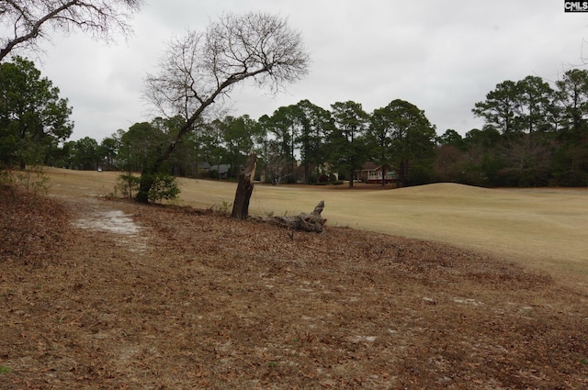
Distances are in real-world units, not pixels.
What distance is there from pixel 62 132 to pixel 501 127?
211ft

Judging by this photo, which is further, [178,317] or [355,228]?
[355,228]

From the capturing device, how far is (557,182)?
52.2 m

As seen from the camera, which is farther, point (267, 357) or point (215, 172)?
point (215, 172)

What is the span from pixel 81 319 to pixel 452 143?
8169 centimetres

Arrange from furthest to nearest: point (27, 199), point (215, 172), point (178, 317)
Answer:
point (215, 172) → point (27, 199) → point (178, 317)

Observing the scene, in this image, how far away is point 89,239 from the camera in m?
9.06

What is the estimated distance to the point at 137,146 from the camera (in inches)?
671

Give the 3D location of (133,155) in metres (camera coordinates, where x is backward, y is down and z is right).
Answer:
(-17.44, -1.82, -7.37)

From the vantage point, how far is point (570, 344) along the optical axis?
5.52 meters

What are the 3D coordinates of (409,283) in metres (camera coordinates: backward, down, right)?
(-8.62, 2.00, 2.62)

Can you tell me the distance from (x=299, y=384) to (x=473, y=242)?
1474 centimetres

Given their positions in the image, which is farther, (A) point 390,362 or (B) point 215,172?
(B) point 215,172

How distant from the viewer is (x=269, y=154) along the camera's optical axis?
7000cm

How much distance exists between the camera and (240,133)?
234ft

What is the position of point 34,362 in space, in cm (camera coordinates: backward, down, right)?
(-364, 160, -249)

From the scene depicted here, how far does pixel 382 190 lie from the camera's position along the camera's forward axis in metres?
57.4

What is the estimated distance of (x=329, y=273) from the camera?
343 inches

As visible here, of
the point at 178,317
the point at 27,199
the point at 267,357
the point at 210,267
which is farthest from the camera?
the point at 27,199

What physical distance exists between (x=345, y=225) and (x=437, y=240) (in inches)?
183

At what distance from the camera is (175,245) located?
371 inches

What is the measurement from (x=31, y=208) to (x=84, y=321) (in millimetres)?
8628

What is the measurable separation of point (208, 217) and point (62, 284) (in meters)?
8.77
